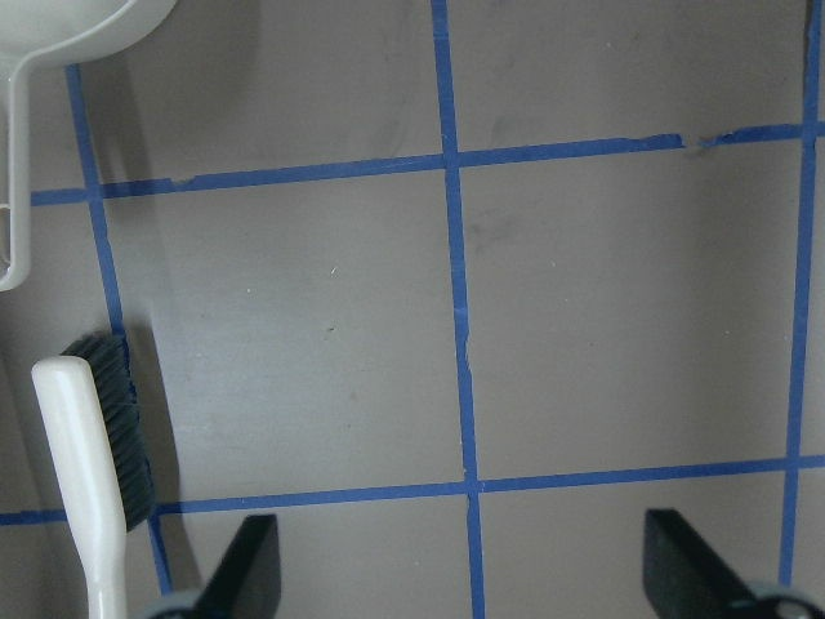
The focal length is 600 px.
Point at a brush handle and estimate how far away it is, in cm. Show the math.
Pixel: (65, 383)
Edge pixels: (62, 494), (116, 481)
Apparent span = √((116 - 62)² + (494 - 481)²) = 56 px
Real span ≈ 3.5 cm
Depth = focal length × real span / apparent span = 600 × 3.5 / 56 = 37.5 cm
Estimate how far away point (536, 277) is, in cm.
41.9
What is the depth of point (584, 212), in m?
0.409
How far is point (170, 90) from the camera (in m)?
0.394
